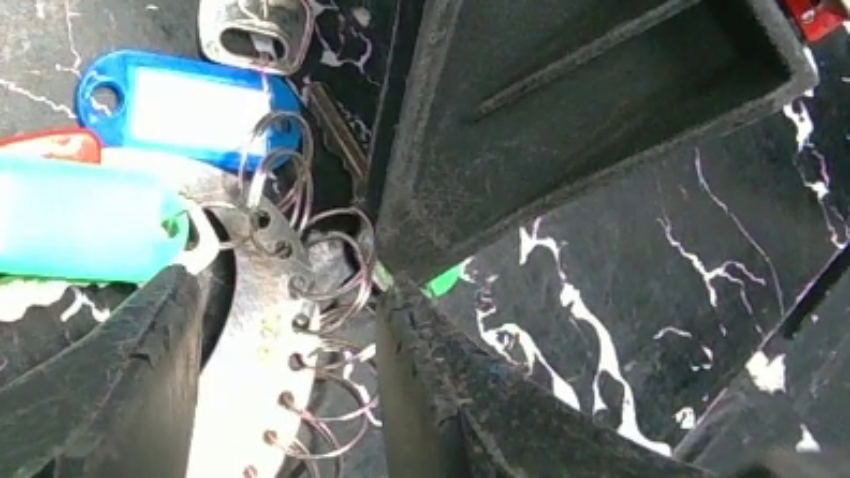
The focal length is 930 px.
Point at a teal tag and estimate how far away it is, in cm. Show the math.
Location: (59, 219)
Opposite edges: (53, 278), (65, 160)
Size in the image = sqrt((65 - 53)^2 + (278 - 160)^2) = 119 px
True size ≈ 2.2 cm
Distance from the camera = focal length * true size / size in the image = 930 * 2.2 / 119 = 17.2 cm
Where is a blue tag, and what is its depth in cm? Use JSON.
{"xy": [189, 106], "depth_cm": 19.5}
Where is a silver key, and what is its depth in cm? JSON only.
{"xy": [265, 7], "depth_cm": 20.8}
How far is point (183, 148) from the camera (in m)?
0.195
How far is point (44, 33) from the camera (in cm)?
18.6
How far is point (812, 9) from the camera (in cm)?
15.0
